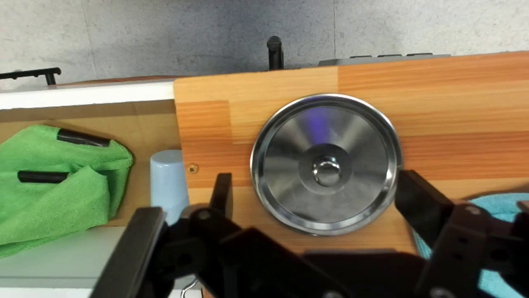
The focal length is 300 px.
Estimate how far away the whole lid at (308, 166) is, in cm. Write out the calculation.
Physical span ≈ 9.7 cm
Endpoints: (251, 175), (401, 154)
Apparent span = √((401 − 251)² + (175 − 154)²) = 151 px
Distance from the camera = focal length × physical span ÷ apparent span = 300 × 9.7 ÷ 151 = 19.3 cm
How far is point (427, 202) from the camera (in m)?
0.131
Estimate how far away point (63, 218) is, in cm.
28.7
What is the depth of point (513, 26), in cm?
67.6
